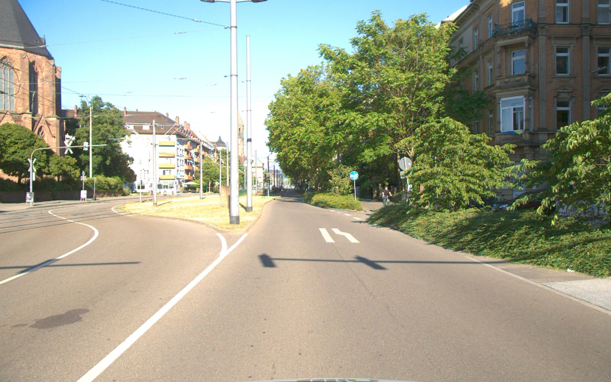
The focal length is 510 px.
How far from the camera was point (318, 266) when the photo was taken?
10.6 meters

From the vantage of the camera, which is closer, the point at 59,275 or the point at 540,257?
the point at 59,275

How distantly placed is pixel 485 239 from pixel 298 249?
4.66 metres

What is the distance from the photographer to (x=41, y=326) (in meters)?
6.01

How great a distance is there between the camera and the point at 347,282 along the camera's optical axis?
28.7 ft

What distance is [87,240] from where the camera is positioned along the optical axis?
16250 millimetres

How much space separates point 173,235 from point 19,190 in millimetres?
47865

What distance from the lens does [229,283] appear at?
8414 millimetres

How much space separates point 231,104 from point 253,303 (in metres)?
14.1

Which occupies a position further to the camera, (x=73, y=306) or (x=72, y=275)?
(x=72, y=275)

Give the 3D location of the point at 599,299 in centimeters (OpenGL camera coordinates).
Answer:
(420, -154, -747)

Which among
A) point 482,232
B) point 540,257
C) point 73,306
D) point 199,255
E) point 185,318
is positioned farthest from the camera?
point 482,232

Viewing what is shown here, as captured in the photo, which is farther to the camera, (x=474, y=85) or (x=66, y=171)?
(x=66, y=171)

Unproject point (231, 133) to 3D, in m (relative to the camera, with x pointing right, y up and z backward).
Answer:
(-3.08, 2.02, -20.09)

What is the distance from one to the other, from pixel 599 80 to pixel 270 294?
122 feet

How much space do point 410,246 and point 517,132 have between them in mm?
25664

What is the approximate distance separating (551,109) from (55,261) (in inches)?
1363

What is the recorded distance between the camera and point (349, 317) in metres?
6.45

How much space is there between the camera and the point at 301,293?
7.72m

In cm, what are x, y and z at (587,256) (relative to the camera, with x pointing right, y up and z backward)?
(524, -124, -972)

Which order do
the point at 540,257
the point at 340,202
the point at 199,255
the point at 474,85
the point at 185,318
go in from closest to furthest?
the point at 185,318 < the point at 540,257 < the point at 199,255 < the point at 340,202 < the point at 474,85

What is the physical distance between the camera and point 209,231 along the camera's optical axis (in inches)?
708

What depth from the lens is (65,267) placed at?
35.3ft
